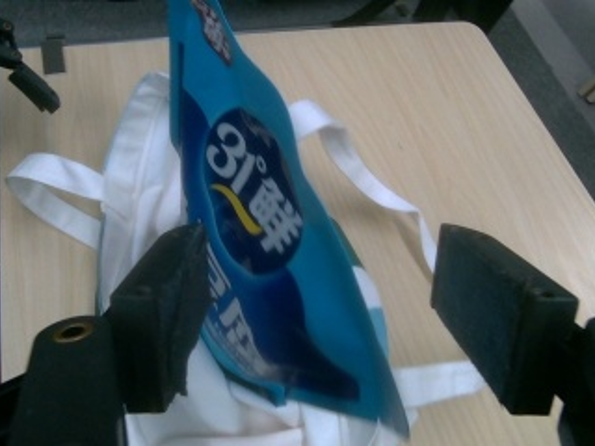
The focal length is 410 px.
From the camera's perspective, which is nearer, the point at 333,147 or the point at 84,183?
the point at 84,183

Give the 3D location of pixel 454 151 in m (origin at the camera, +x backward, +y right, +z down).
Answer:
(-0.456, 0.175, -0.080)

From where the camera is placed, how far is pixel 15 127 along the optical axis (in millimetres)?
378

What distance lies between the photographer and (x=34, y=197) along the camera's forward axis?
336 mm

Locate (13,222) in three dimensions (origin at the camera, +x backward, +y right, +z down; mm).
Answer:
(-338, -245, -1)

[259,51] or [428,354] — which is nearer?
[428,354]

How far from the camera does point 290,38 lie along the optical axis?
1.603 ft

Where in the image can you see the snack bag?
[263,231]

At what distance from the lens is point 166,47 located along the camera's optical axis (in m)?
0.451

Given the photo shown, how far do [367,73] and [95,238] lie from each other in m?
0.351

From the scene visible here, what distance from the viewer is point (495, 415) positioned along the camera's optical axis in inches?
13.42

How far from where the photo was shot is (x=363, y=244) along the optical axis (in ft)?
1.258

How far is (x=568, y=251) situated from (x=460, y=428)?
22.3 cm

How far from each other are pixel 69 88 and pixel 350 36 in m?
0.331

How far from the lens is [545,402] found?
0.072 metres

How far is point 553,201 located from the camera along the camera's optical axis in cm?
45.1

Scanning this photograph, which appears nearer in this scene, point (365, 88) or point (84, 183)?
point (84, 183)

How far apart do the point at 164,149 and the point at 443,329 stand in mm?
290
